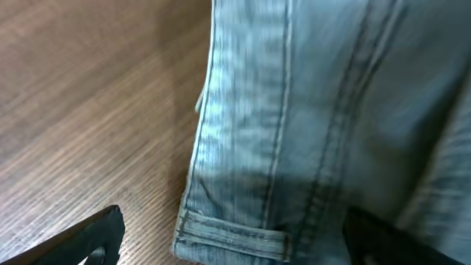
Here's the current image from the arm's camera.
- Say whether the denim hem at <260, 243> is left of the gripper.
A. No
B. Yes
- A.
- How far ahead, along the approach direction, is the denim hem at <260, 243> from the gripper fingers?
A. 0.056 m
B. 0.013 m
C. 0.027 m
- B.
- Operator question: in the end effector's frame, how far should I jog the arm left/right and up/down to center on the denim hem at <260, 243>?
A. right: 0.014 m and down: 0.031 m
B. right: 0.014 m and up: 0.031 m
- A.
